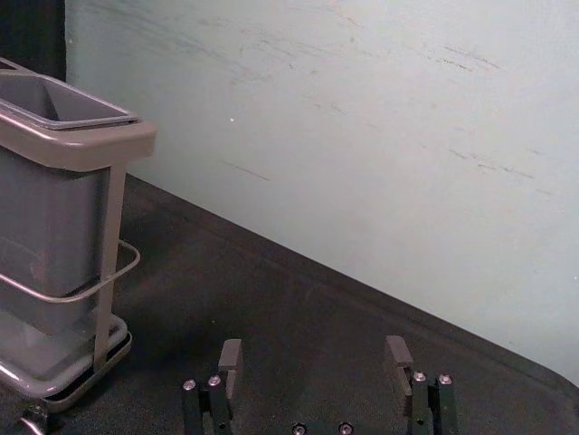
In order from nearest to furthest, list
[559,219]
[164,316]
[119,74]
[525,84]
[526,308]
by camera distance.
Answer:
[164,316] → [525,84] → [559,219] → [526,308] → [119,74]

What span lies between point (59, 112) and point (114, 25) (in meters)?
0.678

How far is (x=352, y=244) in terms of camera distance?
0.743 metres

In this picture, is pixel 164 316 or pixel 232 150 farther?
pixel 232 150

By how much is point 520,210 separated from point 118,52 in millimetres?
845

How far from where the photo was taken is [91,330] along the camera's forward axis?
0.215m

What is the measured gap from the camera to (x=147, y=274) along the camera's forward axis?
1.054 ft

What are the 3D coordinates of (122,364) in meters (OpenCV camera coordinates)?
(-0.112, 0.099, 0.239)

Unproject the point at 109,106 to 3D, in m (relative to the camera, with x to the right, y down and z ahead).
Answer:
(-0.089, -0.056, 0.176)

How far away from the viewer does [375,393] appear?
290 mm

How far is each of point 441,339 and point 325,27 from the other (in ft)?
1.722

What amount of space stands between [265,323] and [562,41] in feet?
1.932

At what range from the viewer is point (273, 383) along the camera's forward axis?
0.881 ft

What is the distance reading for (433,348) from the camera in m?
0.350

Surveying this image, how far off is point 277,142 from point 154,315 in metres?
0.493

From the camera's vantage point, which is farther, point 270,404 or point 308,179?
point 308,179

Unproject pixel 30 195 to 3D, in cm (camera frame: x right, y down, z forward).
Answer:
(-11.2, -1.0, 15.2)

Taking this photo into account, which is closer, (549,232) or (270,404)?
(270,404)

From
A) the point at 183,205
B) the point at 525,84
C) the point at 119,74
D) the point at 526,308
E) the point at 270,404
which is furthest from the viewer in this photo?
the point at 119,74

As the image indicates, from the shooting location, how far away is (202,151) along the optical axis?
76.9 cm

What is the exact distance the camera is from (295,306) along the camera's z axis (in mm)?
343

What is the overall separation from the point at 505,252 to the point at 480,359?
37.5 centimetres

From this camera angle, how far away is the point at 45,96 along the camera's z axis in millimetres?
187
